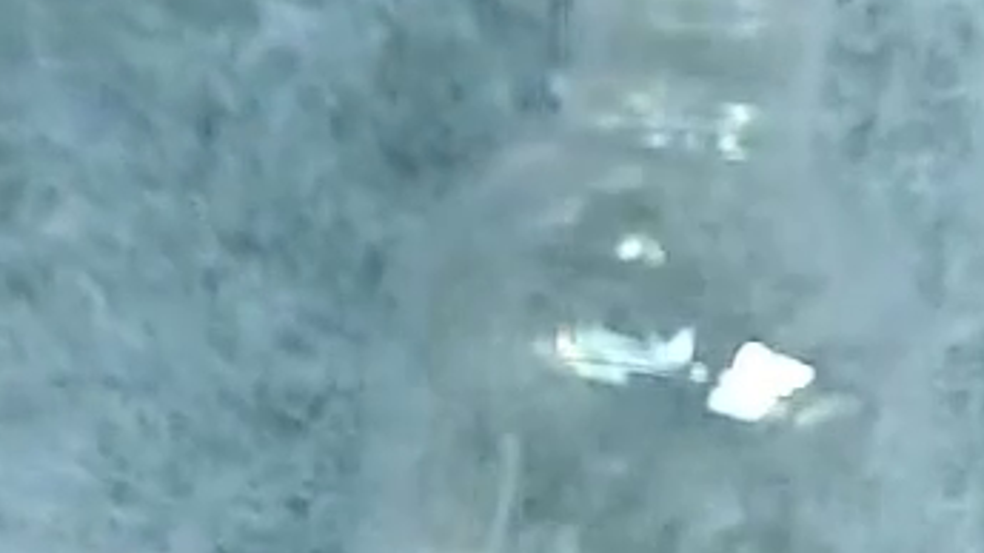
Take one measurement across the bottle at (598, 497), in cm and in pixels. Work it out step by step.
True size ≈ 4.6 cm
Endpoints: (372, 479), (870, 519)
Apparent size = √((870 − 372)² + (519 − 479)²) = 500 px
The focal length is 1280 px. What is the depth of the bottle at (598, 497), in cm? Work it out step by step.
Depth = focal length × true size / apparent size = 1280 × 4.6 / 500 = 11.8 cm
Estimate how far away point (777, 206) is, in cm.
10.2
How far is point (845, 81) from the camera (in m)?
0.10
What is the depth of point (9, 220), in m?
0.11
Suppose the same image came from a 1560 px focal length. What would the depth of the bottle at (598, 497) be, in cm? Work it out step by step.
Depth = focal length × true size / apparent size = 1560 × 4.6 / 500 = 14.4 cm
